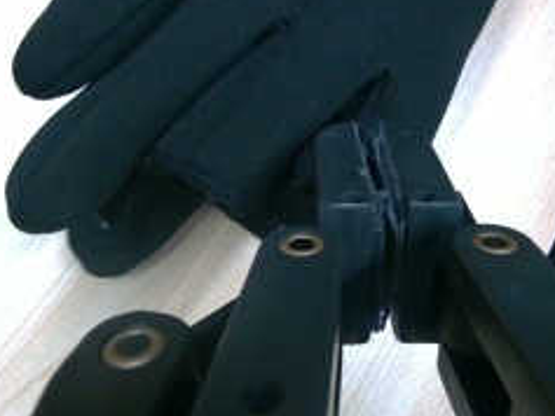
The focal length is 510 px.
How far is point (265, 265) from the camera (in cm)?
7.2
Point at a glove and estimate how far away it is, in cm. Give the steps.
Position in the image: (265, 12)
Edge pixels: (15, 73), (457, 73)
Apparent size = 457 - 15 = 442 px
Physical size ≈ 13.2 cm
Depth = focal length · physical size / apparent size = 510 · 13.2 / 442 = 15.2 cm
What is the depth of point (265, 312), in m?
0.06
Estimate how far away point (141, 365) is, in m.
0.06
